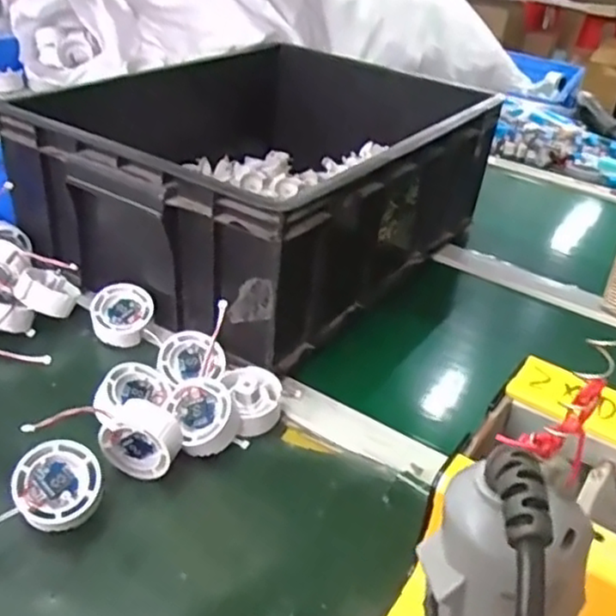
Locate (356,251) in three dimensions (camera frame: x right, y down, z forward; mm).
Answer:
(46, -54, 652)

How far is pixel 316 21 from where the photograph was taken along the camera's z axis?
1.00 meters

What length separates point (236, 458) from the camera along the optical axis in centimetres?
52.2

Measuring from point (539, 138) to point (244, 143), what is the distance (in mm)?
498

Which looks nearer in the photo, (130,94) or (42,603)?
(42,603)

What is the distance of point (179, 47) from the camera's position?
0.99m

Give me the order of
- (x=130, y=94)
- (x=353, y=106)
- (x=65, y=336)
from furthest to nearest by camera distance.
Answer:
(x=353, y=106)
(x=130, y=94)
(x=65, y=336)

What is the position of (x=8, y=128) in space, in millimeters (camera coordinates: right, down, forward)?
(-292, -175, 660)

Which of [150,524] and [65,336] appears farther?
[65,336]

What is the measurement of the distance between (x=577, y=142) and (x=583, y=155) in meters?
0.06

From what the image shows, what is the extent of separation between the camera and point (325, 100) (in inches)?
37.30

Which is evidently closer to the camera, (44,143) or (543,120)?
(44,143)

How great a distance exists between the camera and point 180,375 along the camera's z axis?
56.2 centimetres

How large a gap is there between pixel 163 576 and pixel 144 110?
583mm

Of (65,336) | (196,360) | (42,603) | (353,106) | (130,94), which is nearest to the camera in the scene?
(42,603)

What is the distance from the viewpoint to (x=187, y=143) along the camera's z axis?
0.94 meters

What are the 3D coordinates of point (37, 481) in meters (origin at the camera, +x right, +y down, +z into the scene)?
(-0.178, 0.114, 0.449)

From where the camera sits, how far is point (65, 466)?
1.488ft

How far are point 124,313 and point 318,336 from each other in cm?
18.0

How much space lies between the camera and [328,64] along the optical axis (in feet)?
3.00

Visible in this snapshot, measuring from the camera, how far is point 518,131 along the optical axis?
1141 millimetres

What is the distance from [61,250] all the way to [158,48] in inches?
17.46

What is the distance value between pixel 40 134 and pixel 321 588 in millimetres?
458
